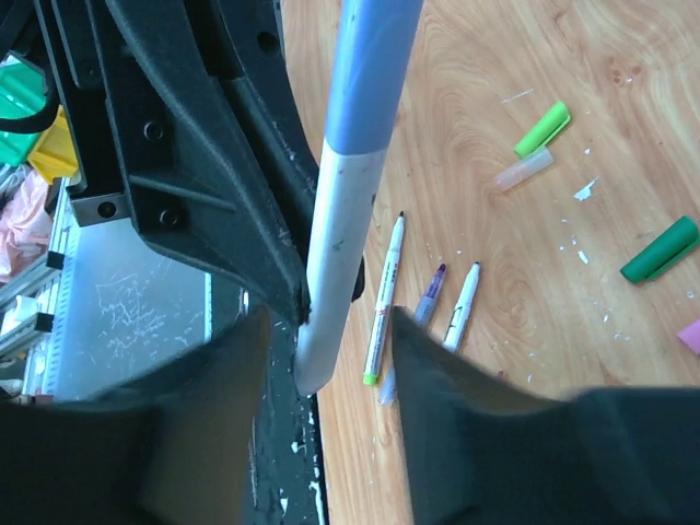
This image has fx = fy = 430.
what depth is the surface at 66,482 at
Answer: About 1.8 in.
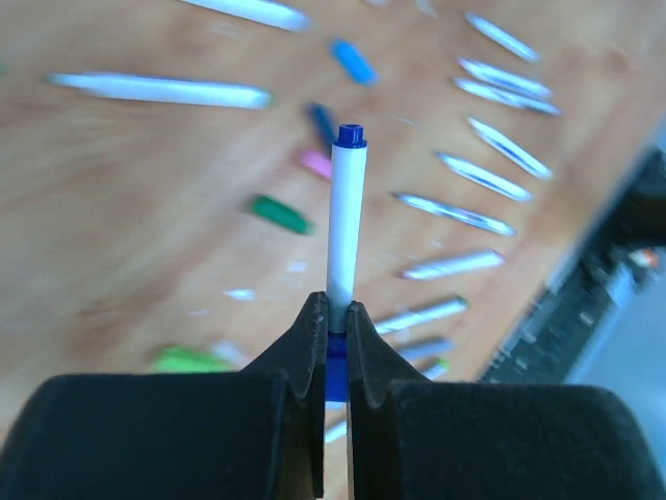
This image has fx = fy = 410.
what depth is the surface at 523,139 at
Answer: About 15.0 in.
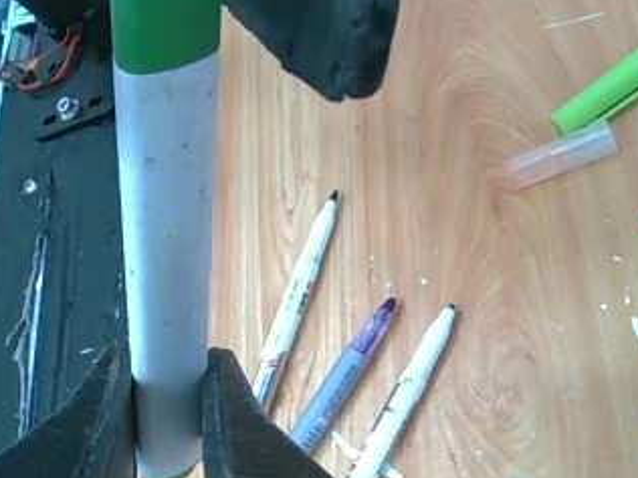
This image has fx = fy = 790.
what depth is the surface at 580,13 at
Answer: About 13.4 in.
